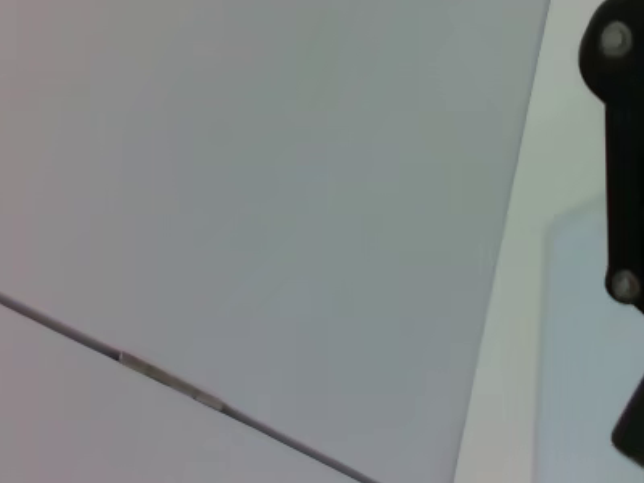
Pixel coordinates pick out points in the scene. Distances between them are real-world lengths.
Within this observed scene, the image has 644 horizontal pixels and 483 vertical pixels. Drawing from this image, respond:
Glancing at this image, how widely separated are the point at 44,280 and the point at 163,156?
0.251 feet

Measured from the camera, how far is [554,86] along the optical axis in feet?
1.874

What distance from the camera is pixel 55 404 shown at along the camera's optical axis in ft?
1.226

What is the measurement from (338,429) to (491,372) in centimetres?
8.8

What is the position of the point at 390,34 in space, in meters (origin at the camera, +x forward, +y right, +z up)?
(0.529, 0.037, 0.113)

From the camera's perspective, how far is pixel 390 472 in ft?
1.468

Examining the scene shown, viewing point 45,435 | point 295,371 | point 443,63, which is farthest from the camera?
point 443,63

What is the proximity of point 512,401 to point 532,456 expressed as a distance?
0.035 metres

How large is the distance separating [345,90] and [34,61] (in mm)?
157

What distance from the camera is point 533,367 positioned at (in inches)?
17.87

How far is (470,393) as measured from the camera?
486mm

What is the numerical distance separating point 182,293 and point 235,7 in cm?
14.8

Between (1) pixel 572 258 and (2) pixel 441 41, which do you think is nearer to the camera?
(1) pixel 572 258

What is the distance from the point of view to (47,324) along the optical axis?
38.1 centimetres

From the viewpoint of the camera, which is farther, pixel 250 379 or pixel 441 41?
pixel 441 41

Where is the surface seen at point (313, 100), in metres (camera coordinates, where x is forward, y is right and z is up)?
(0.484, -0.005, 0.070)

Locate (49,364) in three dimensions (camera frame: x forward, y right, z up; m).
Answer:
(0.376, -0.101, -0.045)

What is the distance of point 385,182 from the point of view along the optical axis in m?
0.495

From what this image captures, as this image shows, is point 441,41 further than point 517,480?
Yes

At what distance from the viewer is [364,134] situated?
19.56 inches

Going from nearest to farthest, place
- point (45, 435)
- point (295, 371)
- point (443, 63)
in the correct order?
point (45, 435), point (295, 371), point (443, 63)

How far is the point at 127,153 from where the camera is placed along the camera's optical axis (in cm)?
41.8

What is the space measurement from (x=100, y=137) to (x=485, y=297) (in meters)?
0.215
